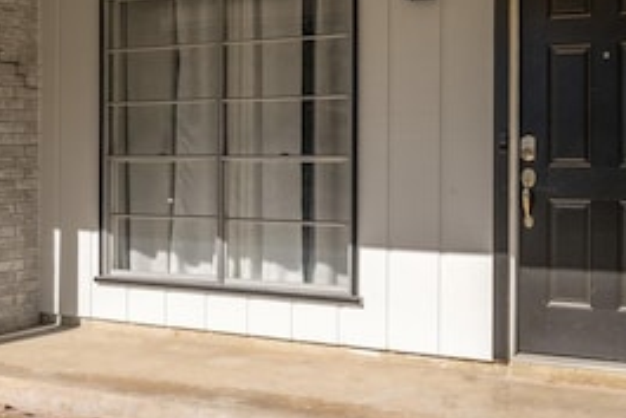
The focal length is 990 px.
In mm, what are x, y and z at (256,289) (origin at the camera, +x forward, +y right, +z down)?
(5970, -340, 478)

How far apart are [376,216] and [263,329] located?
3.39 ft

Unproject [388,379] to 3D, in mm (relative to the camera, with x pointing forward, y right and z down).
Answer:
(5059, 384, 858)

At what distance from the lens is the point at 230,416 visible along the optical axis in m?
4.49

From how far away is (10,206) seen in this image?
6.39m

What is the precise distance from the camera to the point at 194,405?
4.62 metres

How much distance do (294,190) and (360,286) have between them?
0.73 meters

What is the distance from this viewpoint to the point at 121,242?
6.50 metres

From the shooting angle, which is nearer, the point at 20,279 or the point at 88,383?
the point at 88,383

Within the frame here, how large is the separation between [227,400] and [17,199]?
2503 millimetres

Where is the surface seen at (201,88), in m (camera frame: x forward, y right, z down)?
(6.18, -0.70, -0.76)

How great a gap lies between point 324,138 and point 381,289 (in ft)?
3.09

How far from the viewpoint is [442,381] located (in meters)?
4.97

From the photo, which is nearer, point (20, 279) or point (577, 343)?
point (577, 343)

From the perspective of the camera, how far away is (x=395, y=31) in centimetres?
541

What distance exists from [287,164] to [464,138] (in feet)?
3.84

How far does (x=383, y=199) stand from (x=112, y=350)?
1.82 meters

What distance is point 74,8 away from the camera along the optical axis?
6501mm

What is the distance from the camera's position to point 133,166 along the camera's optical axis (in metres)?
6.48

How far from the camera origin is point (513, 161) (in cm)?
513

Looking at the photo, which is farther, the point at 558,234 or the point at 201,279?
the point at 201,279
